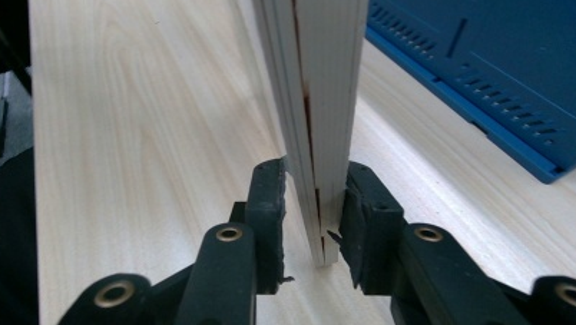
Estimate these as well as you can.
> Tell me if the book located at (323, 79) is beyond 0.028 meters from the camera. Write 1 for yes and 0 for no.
1
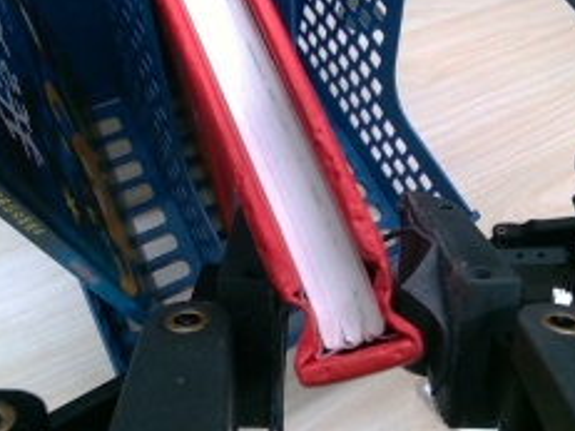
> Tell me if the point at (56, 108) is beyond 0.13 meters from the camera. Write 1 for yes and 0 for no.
1
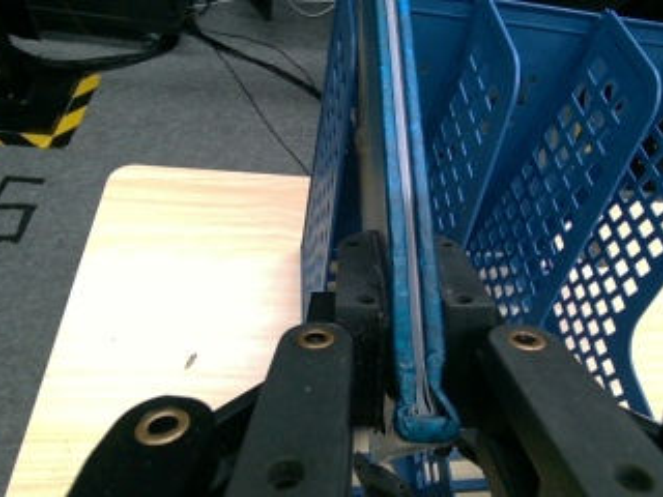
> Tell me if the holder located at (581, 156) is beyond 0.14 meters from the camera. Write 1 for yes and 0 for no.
1
